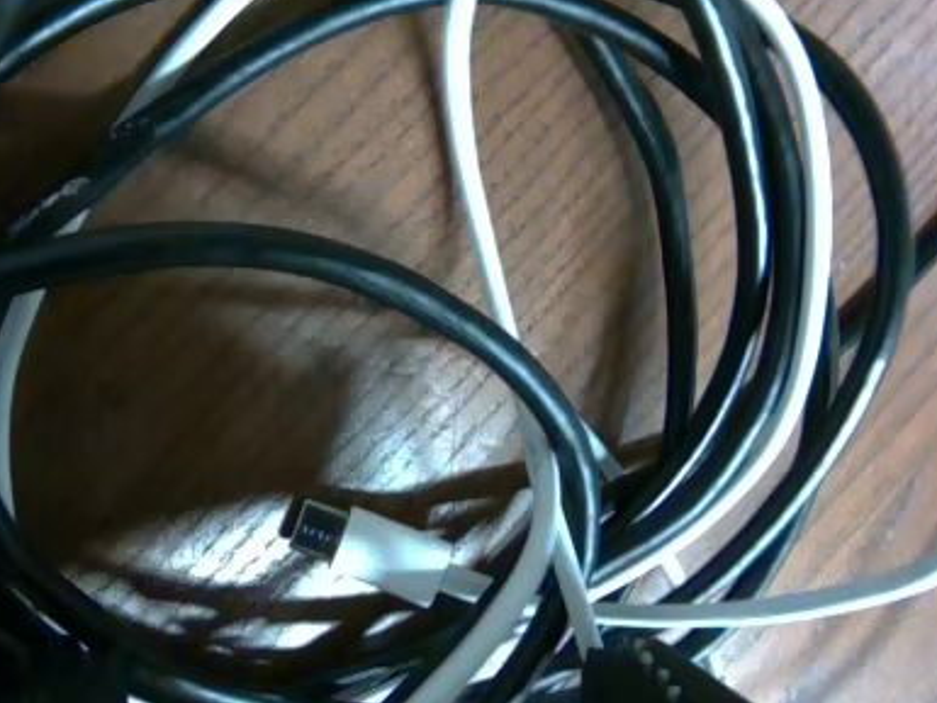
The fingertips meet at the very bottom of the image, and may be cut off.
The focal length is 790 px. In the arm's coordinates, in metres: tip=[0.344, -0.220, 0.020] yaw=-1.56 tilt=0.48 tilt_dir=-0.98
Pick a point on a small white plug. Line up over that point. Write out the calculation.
Small white plug: at (349, 538)
Where the gripper would land: (274, 589)
Gap right in the picture ≈ 0.011 m
Gap up in the picture ≈ 0.008 m
Picture right, in the arm's axes = (cos(yaw), sin(yaw)) = (cos(-1.56), sin(-1.56)) = (0.011, -1.000)
Picture up, in the arm's axes = (-sin(yaw), cos(yaw)) = (1.000, 0.011)
Move = gap right · picture right + gap up · picture up = 0.011 · (0.011, -1.000) + 0.008 · (1.000, 0.011) = (0.008, -0.011) m
New position = tip + move = (0.344, -0.220) + (0.008, -0.011) = (0.352, -0.231) m
Distance to move = √(0.008² + (-0.011)²) = 0.014 m
Lined up before the move (within 0.02 m)? 0.014 < 0.02, so yes
